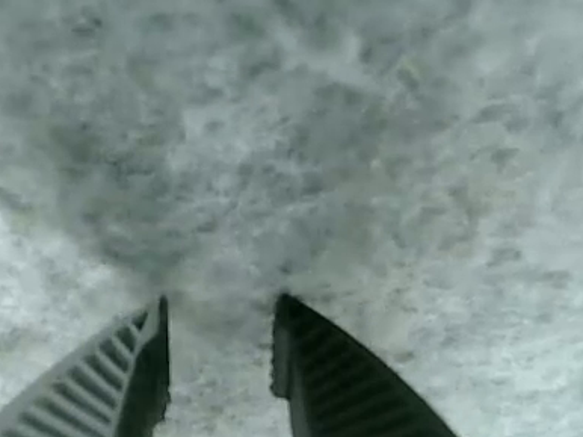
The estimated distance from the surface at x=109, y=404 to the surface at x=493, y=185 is 7cm.
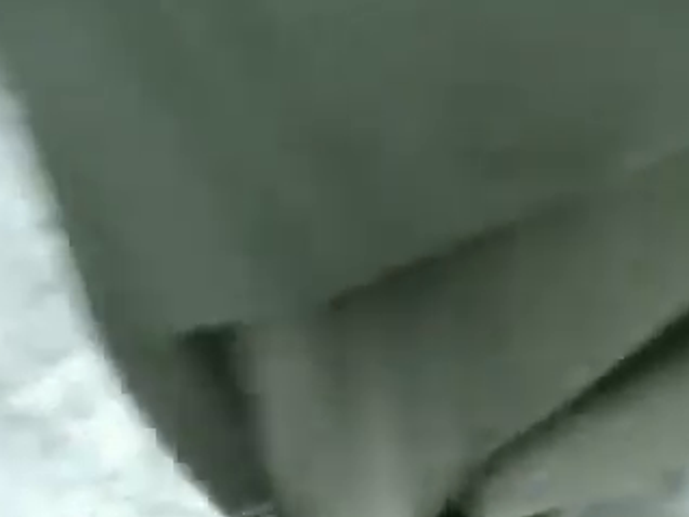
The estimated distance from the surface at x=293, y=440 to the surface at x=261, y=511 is 1cm.
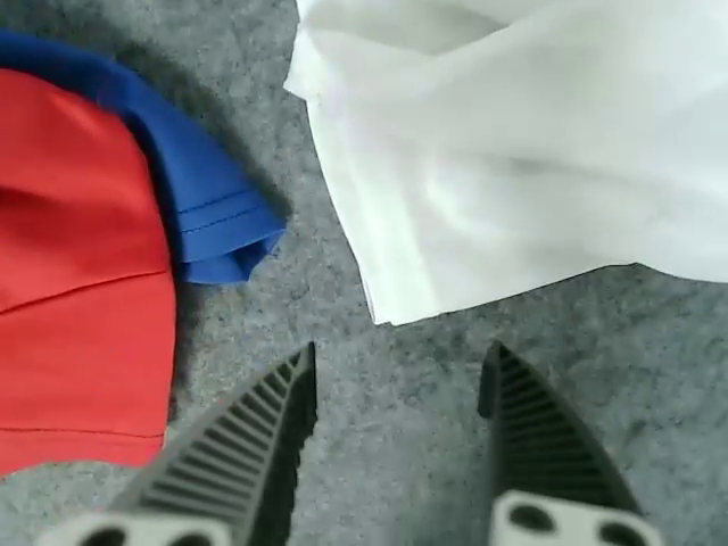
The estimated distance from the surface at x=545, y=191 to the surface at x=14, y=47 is 19cm.
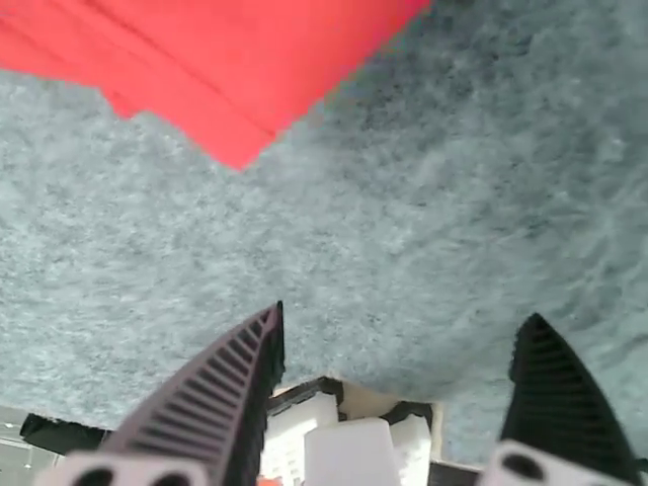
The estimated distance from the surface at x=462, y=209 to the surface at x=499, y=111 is 4cm.
